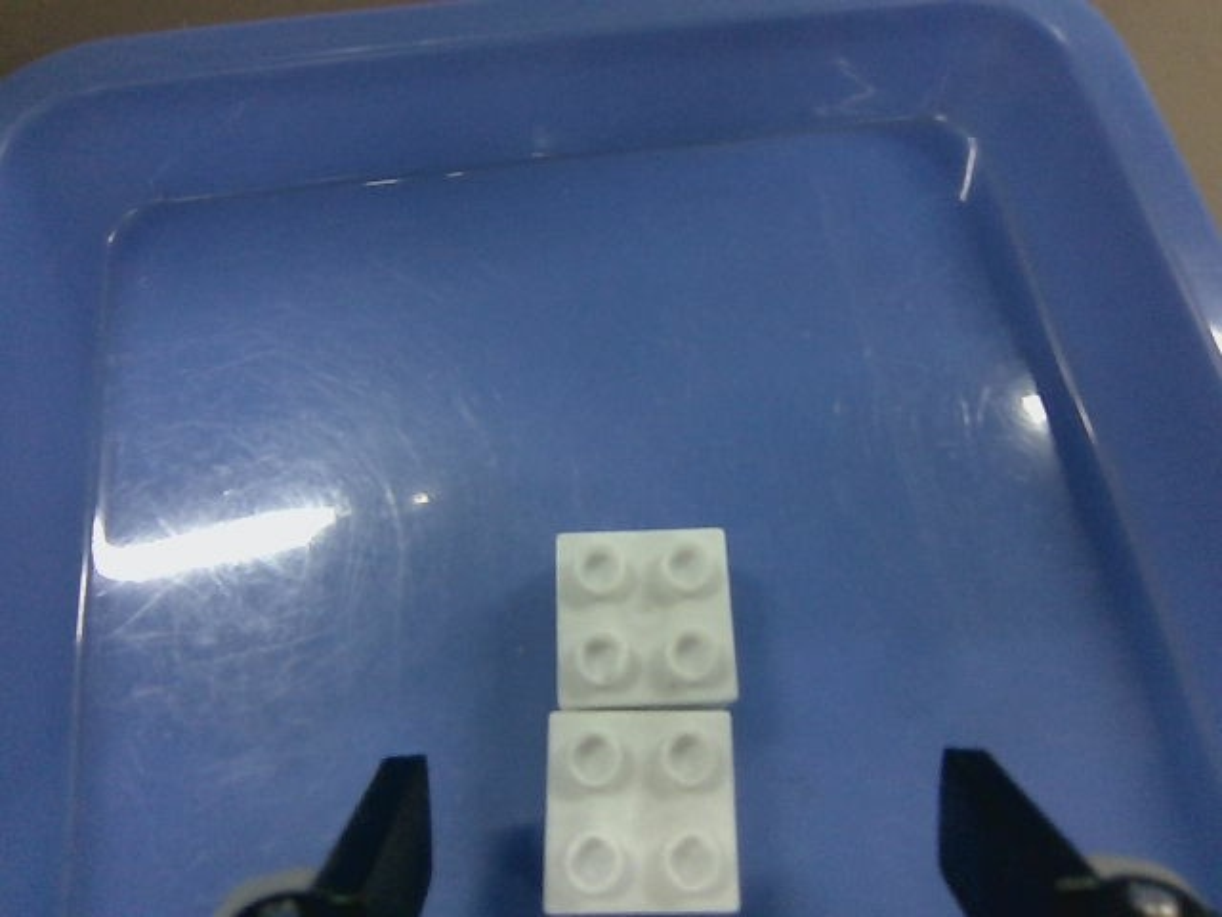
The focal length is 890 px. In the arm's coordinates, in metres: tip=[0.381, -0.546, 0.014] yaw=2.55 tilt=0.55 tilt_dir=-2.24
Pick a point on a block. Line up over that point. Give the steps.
Block: pixel (642, 835)
Going straight down, the gripper lands at: (680, 778)
Gap right in the picture ~ -0.008 m
Gap up in the picture ~ -0.010 m
Picture right, in the arm's axes = (cos(yaw), sin(yaw)) = (cos(2.55), sin(2.55)) = (-0.830, 0.558)
Picture up, in the arm's axes = (-sin(yaw), cos(yaw)) = (-0.558, -0.830)
Move = gap right * picture right + gap up * picture up = -0.008 * (-0.830, 0.558) + (-0.010) * (-0.558, -0.830) = (0.012, 0.004) m
Goal = tip + move = (0.381, -0.546) + (0.012, 0.004) = (0.393, -0.542) m
Length of the move = sqrt(0.012**2 + 0.004**2) = 0.013 m
Lined up already (within 0.02 m)? 0.013 < 0.02, so yes
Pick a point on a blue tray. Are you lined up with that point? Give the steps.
Blue tray: pixel (392, 297)
Going straight down, the gripper lands at: (680, 778)
Gap right in the picture ~ -0.062 m
Gap up in the picture ~ 0.109 m
Picture right, in the arm's axes = (cos(yaw), sin(yaw)) = (cos(2.55), sin(2.55)) = (-0.830, 0.558)
Picture up, in the arm's axes = (-sin(yaw), cos(yaw)) = (-0.558, -0.830)
Move = gap right * picture right + gap up * picture up = -0.062 * (-0.830, 0.558) + 0.109 * (-0.558, -0.830) = (-0.009, -0.125) m
Goal = tip + move = (0.381, -0.546) + (-0.009, -0.125) = (0.372, -0.671) m
Length of the move = sqrt((-0.009)**2 + (-0.125)**2) = 0.125 m
Lined up (within 0.02 m)? 0.125 >= 0.02, so no
